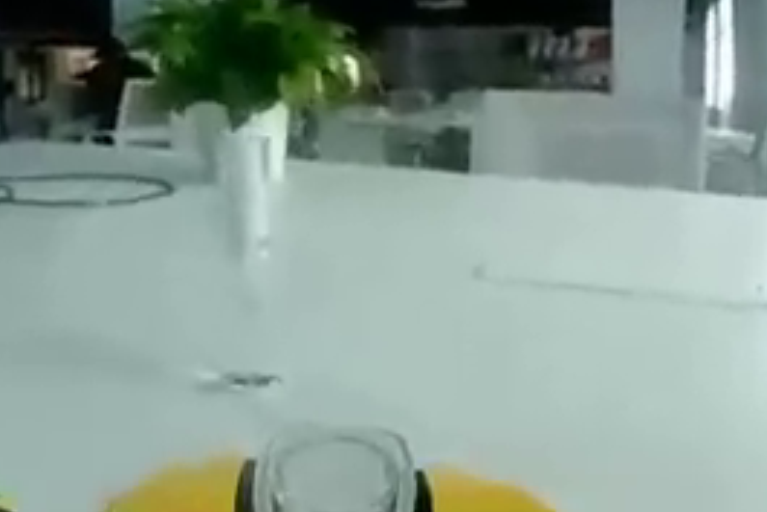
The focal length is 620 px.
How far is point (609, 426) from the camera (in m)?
0.247
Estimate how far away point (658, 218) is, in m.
0.723
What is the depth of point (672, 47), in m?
4.545
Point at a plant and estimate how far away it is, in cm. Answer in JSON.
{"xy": [250, 47], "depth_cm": 84.3}
